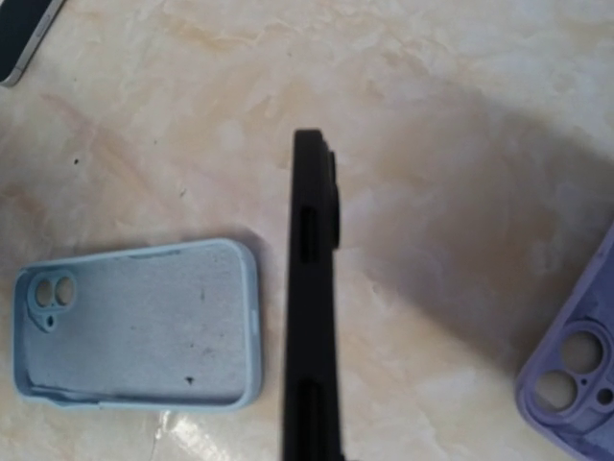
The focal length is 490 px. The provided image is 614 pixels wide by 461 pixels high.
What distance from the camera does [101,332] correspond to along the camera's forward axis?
0.24m

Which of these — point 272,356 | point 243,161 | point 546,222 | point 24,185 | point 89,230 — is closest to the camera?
point 546,222

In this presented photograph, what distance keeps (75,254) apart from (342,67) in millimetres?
175

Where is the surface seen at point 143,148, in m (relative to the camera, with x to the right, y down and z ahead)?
(-0.086, -0.045, 0.257)

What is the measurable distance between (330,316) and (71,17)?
32.8cm

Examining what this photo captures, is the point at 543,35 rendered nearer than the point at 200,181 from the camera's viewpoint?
Yes

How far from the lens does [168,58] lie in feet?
0.87

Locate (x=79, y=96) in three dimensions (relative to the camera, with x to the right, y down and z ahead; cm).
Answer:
(-13.9, -8.4, 28.4)

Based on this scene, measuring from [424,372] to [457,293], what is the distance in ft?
0.11

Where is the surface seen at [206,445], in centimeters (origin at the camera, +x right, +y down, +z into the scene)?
(-4.3, 9.7, 21.0)

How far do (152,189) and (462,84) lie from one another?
161mm

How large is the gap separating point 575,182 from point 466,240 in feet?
0.17

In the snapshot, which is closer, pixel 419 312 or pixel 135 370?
pixel 419 312

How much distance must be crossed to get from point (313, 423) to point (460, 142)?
167mm

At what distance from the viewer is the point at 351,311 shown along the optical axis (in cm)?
20.2

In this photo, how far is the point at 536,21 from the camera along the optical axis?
20.1cm

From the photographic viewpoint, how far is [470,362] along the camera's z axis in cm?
18.2

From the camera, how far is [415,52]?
217 millimetres

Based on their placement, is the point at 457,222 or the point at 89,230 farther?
the point at 89,230

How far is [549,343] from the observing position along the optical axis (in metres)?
0.17

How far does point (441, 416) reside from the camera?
18.1 centimetres

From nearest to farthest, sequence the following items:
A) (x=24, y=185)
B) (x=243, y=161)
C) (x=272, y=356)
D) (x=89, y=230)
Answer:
1. (x=272, y=356)
2. (x=243, y=161)
3. (x=89, y=230)
4. (x=24, y=185)

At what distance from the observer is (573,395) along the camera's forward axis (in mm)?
166
